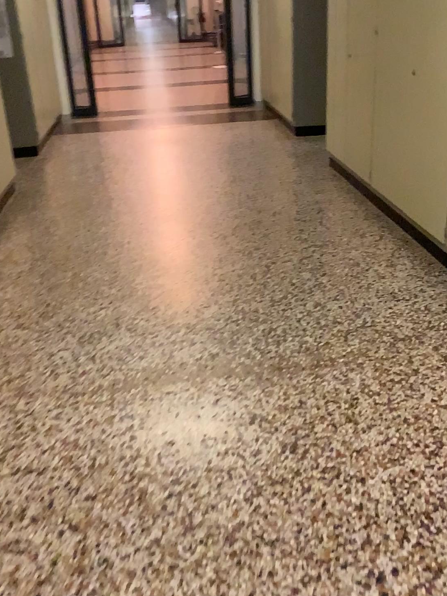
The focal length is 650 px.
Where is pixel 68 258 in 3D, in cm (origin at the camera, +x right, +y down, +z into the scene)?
(-93, -24, 391)

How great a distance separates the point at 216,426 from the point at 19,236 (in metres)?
2.45

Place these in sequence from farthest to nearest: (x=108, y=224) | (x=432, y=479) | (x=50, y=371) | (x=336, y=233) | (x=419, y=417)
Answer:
1. (x=108, y=224)
2. (x=336, y=233)
3. (x=50, y=371)
4. (x=419, y=417)
5. (x=432, y=479)

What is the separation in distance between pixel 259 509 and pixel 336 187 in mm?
3324

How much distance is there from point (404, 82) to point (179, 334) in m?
2.01

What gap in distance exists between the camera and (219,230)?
13.8ft

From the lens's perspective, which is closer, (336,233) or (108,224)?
(336,233)

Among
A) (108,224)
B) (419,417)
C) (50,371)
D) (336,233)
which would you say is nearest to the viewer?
(419,417)

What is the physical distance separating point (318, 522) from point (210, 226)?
8.60 ft

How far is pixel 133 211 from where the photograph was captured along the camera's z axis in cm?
461

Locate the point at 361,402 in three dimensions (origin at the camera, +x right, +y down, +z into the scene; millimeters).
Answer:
(510, 386, 2460)

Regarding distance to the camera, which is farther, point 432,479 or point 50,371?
point 50,371

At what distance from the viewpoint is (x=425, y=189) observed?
3568 mm

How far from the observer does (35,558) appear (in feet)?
6.07

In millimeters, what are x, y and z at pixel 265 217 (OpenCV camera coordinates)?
(284, -539, 4376)

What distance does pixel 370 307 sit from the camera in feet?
10.3

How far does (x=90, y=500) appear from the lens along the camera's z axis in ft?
6.71

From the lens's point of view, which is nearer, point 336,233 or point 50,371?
point 50,371

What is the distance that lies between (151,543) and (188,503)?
18cm

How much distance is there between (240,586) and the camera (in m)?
1.74

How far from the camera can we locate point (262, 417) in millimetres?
2407

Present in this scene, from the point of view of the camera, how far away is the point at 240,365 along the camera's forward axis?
9.02 feet

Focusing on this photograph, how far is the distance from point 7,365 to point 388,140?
2.68m
